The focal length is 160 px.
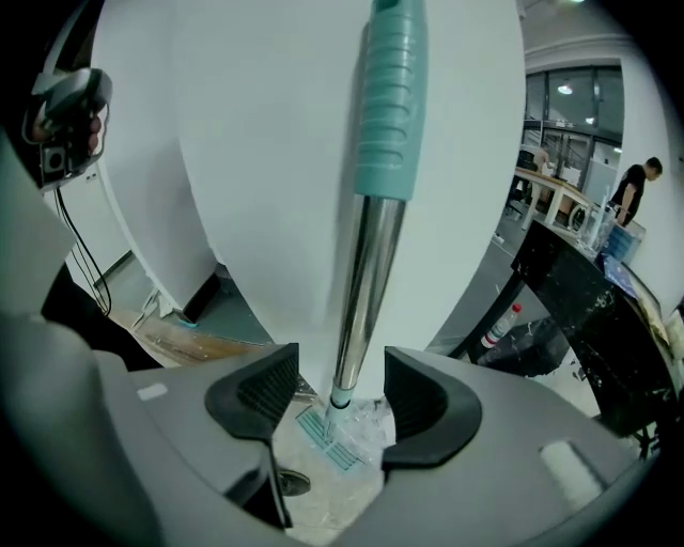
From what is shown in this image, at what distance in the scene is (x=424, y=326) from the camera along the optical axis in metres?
0.146

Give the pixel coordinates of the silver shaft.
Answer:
(361, 288)

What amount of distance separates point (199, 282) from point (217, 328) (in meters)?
0.301

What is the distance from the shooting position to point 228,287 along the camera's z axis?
0.759 metres

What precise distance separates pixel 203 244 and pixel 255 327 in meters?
0.610

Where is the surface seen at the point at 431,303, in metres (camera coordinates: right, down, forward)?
(0.075, 0.032, 0.125)

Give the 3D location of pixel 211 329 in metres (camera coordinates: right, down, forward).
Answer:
(-0.678, 0.325, 0.662)

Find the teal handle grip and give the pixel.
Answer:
(389, 95)

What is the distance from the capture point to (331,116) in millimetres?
56

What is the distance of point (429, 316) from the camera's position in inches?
5.34

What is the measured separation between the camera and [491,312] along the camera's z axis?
423 millimetres

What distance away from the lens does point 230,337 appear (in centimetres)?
65.2

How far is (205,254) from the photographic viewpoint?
81.2 centimetres

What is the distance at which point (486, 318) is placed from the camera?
443 millimetres
